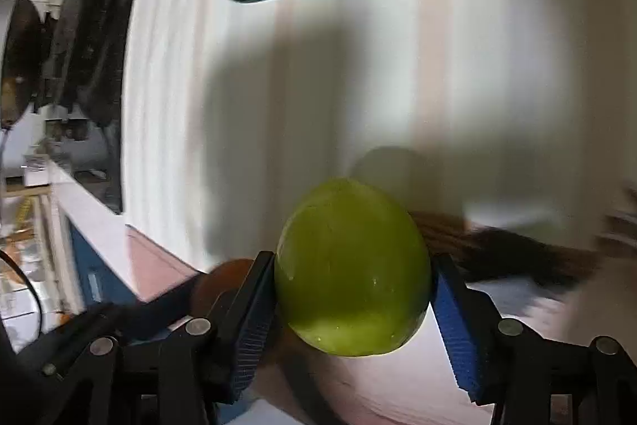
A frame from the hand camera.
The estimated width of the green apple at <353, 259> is 0.049 m.
